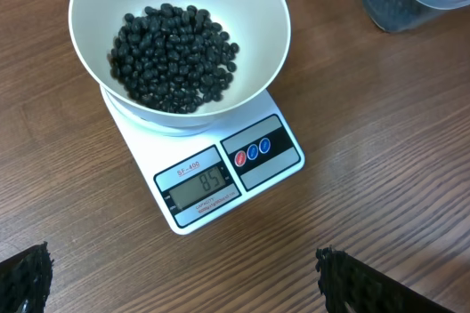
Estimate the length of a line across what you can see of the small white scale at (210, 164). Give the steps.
Actual size ≈ 15.0 cm
Edge pixels: (138, 164), (269, 94)
Size in pixels = √((269 - 138)² + (164 - 94)²) = 149 px
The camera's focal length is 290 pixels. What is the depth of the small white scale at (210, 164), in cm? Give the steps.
Distance = focal length · actual size / size in pixels = 290 · 15.0 / 149 = 29.2 cm
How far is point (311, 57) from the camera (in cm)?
34.2
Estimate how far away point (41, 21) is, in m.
0.318
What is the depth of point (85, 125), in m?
0.294
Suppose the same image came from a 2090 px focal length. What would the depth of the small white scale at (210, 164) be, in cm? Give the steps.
Distance = focal length · actual size / size in pixels = 2090 · 15.0 / 149 = 210.4 cm
